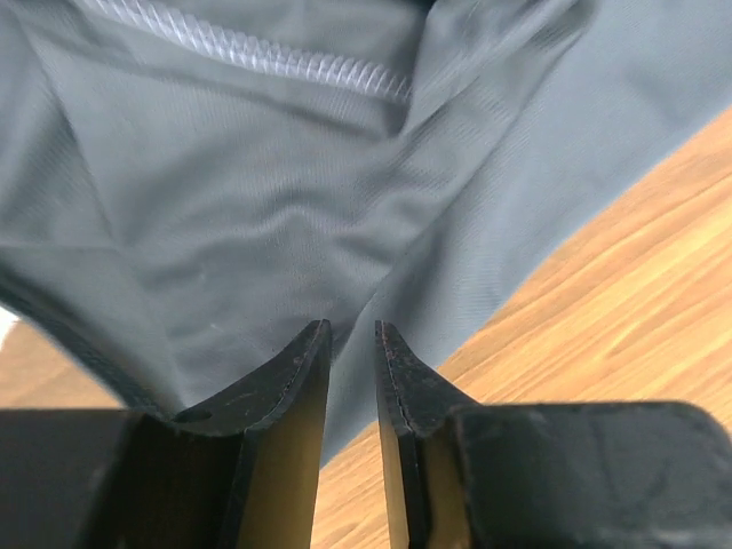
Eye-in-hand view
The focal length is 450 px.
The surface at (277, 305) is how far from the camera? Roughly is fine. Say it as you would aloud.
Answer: seventeen centimetres
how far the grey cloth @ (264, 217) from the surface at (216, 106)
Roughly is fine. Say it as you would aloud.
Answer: four centimetres
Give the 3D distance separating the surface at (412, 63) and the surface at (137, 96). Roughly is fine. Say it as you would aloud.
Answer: eight centimetres
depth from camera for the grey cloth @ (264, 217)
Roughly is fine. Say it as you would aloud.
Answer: fifteen centimetres
